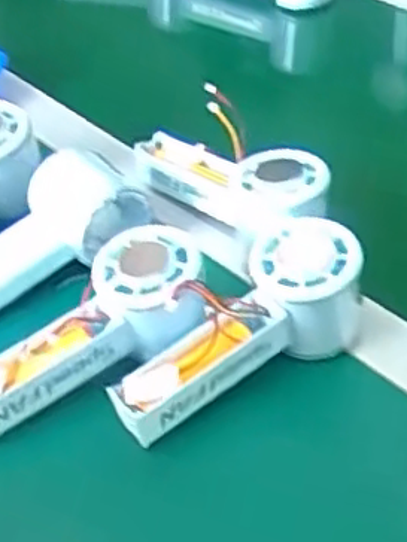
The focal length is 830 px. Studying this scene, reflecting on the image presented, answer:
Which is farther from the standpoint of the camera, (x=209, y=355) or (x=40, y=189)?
(x=40, y=189)

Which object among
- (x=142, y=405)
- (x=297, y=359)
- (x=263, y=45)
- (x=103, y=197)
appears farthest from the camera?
(x=263, y=45)

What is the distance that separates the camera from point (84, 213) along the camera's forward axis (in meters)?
0.52

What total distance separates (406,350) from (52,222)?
8.96 inches

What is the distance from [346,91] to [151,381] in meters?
0.61

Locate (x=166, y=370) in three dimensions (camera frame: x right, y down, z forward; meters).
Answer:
(-0.019, 0.051, 0.420)

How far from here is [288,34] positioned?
807 millimetres

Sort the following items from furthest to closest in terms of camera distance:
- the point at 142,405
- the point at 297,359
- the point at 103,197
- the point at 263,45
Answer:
1. the point at 263,45
2. the point at 103,197
3. the point at 297,359
4. the point at 142,405

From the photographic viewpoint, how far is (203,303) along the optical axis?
44.5 cm

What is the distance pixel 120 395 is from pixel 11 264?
0.477 feet

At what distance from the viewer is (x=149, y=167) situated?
56.6cm

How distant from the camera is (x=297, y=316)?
43.1 cm

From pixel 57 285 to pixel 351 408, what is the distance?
0.20 meters

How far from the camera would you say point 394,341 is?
0.47 metres

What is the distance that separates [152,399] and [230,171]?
182 millimetres

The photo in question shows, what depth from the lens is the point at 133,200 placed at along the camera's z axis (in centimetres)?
51.5

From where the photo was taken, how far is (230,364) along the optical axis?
16.91 inches

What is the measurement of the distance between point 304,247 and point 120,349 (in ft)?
0.37

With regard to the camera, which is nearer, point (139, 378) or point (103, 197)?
point (139, 378)

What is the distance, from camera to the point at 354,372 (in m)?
0.45

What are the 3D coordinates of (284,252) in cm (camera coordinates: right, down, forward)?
(4.3, -0.9, 44.8)

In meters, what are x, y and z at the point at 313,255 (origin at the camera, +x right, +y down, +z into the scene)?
(0.058, -0.008, 0.439)
